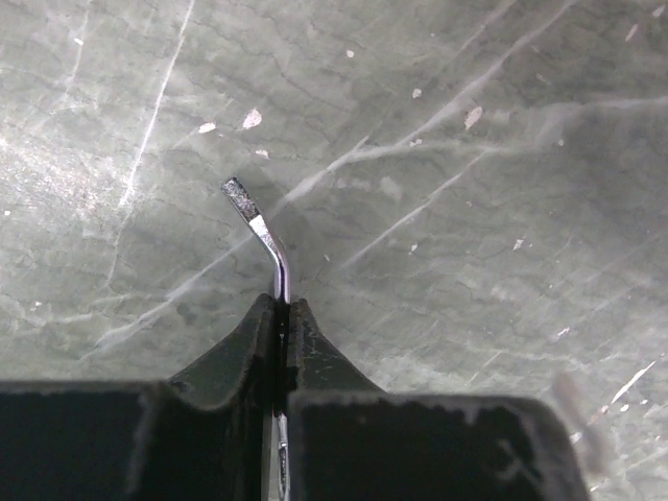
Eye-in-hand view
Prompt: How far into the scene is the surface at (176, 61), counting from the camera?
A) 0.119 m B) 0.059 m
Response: A

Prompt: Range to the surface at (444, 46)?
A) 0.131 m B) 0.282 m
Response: A

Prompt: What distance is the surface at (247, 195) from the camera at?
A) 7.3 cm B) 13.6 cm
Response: B

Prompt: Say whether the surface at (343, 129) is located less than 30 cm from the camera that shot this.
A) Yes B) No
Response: A

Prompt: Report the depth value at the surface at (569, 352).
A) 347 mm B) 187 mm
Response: B

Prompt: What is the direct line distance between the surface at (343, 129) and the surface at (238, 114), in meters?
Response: 0.031 m

